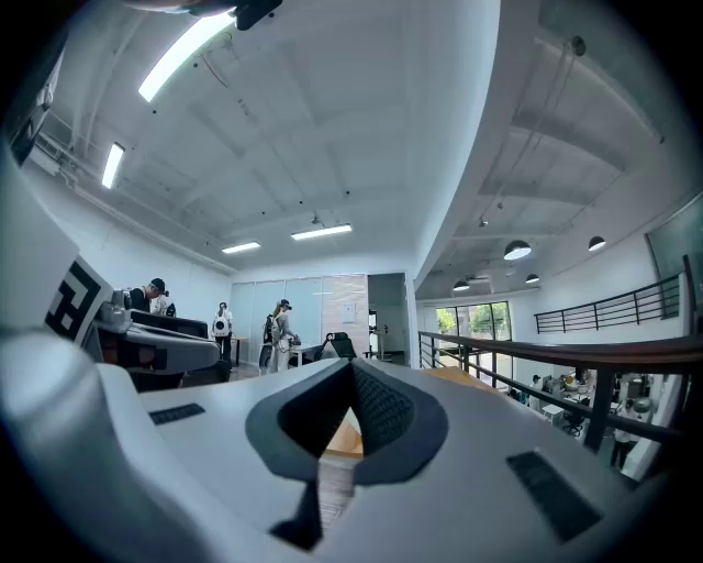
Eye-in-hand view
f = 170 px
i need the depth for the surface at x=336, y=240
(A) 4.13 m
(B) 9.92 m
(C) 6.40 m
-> A
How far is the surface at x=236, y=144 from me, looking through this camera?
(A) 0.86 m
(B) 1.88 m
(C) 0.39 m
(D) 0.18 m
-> B
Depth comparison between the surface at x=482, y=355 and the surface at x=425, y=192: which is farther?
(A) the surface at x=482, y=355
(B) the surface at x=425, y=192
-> A
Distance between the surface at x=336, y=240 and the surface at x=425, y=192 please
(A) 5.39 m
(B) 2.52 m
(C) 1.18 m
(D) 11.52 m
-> B
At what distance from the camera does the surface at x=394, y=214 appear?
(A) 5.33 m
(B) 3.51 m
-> B
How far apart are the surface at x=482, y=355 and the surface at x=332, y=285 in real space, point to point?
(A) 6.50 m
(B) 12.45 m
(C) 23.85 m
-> A
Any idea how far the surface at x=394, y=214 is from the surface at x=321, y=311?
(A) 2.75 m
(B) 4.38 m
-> A
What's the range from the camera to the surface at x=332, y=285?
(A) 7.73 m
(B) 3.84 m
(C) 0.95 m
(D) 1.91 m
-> B
